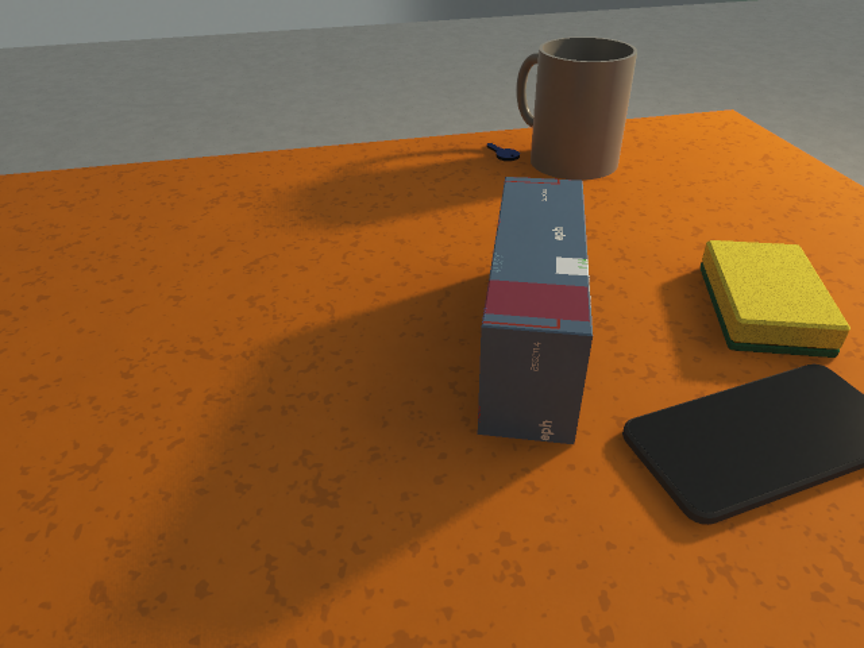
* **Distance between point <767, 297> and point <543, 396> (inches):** 7.3
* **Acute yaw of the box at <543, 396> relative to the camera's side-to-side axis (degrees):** 81
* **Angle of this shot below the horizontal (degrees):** 37
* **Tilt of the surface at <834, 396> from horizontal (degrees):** 0
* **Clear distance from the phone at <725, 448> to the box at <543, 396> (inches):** 1.0
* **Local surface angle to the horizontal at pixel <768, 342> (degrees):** 88
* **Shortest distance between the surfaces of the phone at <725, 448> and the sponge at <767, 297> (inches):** 0.6
